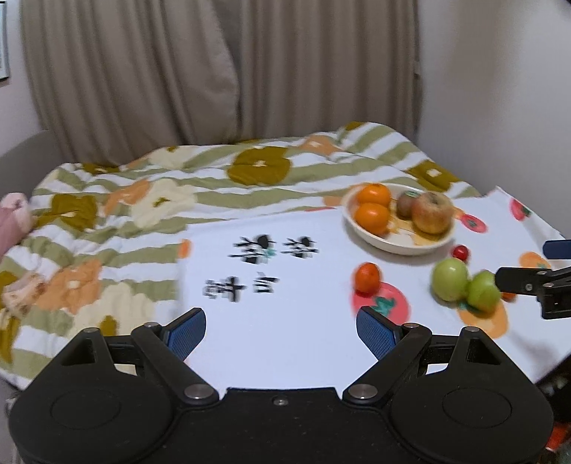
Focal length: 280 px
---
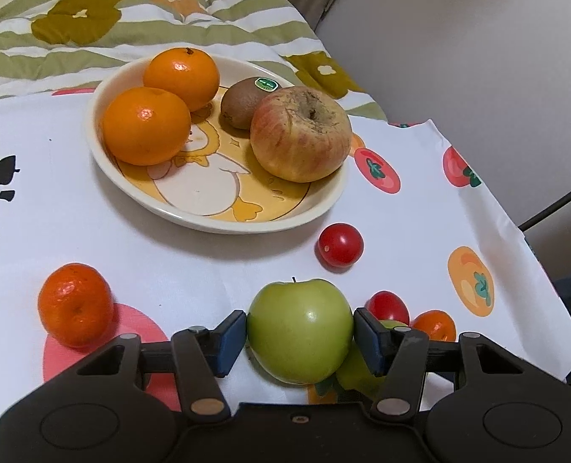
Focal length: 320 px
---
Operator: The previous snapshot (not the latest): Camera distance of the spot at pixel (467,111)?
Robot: 98.9 cm
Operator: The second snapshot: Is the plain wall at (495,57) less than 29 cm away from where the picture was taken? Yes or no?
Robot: No
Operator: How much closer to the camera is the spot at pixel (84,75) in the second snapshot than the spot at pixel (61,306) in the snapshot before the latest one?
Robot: 8.3 cm
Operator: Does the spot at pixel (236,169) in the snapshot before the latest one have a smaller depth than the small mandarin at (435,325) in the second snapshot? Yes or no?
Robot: No
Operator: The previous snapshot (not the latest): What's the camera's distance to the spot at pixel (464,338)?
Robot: 8.0 cm
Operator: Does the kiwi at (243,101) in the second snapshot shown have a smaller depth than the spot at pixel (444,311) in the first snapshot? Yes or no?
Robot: Yes
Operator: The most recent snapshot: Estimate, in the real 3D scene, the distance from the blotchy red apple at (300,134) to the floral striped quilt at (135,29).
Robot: 63.8 cm
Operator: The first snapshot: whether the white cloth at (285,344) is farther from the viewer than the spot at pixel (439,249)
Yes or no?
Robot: No
